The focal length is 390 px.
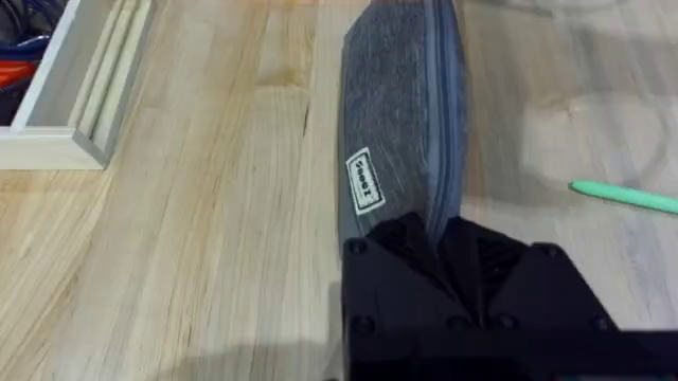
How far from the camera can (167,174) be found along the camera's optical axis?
0.28 metres

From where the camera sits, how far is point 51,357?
0.23 metres

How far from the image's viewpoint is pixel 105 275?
0.25 m

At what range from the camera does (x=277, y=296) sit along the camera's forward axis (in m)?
0.25

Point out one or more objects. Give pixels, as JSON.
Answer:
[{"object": "grey fabric", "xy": [397, 126]}]

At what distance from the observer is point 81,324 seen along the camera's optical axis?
0.24 m

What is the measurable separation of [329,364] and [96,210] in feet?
0.64

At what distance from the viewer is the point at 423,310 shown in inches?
4.22

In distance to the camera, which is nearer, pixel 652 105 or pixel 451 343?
pixel 451 343

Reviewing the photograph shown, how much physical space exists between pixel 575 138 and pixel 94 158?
35.9 cm

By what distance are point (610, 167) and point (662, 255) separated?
69mm

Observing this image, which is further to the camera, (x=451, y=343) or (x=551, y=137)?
(x=551, y=137)

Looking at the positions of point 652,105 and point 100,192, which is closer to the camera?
point 100,192

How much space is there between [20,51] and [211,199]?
0.18m

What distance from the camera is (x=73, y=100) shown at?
293 mm

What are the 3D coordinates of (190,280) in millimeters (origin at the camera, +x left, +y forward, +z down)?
(95, 250, 56)

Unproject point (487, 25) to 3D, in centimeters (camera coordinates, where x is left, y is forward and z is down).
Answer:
(-13.9, 35.3, -15.4)

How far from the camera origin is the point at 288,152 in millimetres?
293
